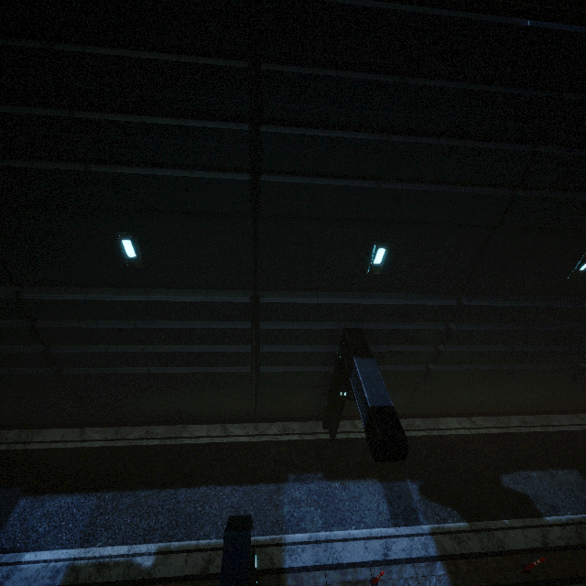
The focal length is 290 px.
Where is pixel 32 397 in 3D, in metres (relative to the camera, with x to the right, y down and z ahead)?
(-8.70, 3.50, 9.78)

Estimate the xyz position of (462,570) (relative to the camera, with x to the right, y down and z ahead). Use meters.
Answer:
(4.72, 7.72, 8.14)

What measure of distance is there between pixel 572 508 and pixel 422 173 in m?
12.1

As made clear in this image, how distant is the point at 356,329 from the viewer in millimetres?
8711

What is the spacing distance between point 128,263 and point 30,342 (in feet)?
13.1

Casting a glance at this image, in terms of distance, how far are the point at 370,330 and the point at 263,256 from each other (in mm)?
3980

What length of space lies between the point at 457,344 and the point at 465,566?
615cm

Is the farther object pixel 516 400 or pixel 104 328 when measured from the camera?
pixel 516 400

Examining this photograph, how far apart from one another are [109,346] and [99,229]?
3.73 metres

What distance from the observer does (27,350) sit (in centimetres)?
838

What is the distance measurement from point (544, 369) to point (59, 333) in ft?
52.1

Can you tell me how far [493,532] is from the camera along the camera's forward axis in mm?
8953

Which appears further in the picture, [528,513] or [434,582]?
[528,513]

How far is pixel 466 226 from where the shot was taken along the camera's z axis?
7.38 m

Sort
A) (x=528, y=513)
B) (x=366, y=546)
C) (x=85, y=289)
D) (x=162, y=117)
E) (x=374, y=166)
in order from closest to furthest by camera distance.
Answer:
(x=162, y=117) < (x=374, y=166) < (x=85, y=289) < (x=366, y=546) < (x=528, y=513)

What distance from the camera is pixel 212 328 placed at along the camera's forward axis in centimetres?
838

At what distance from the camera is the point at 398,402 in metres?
11.5

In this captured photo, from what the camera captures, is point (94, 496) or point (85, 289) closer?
point (85, 289)

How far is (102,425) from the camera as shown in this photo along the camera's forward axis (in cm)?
1080

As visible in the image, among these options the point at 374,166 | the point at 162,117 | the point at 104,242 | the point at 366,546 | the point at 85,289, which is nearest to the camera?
the point at 162,117

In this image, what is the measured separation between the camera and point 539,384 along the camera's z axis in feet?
37.8

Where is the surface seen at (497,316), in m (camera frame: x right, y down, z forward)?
(6.25, 0.71, 8.95)

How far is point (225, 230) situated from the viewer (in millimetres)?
6965
